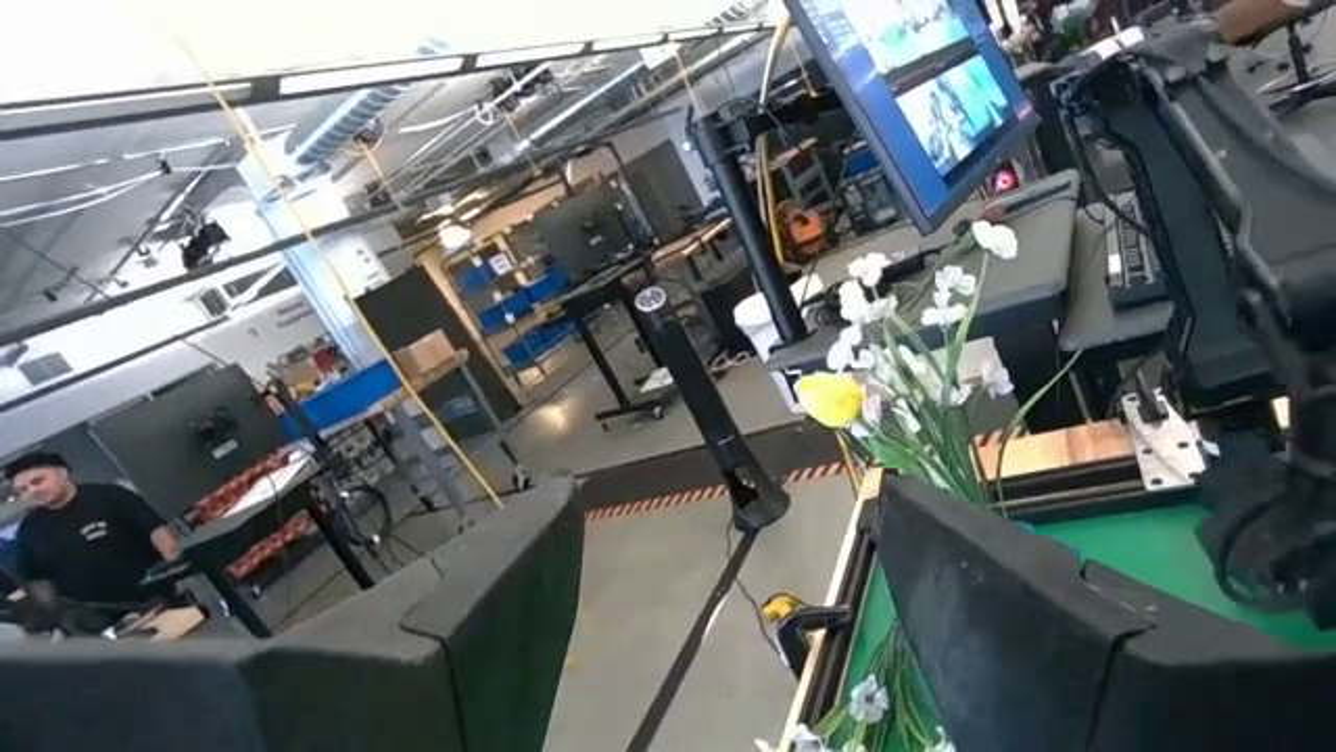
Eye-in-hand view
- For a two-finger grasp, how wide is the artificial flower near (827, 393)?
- The physical width of the artificial flower near (827, 393) comes out to 4.2 centimeters.
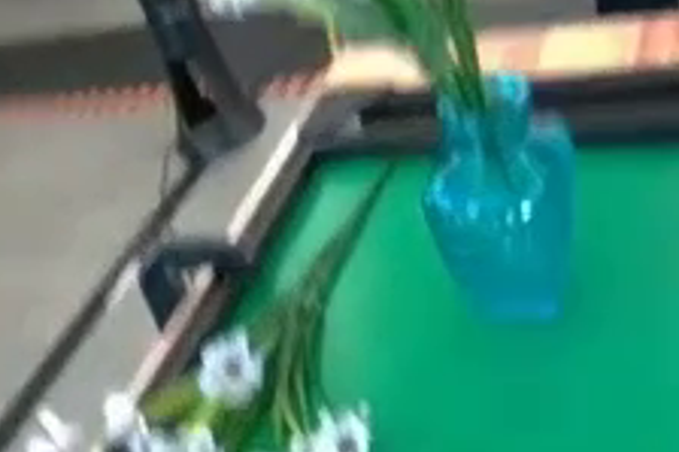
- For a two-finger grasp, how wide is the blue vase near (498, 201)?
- The physical width of the blue vase near (498, 201) comes out to 7.4 centimeters.
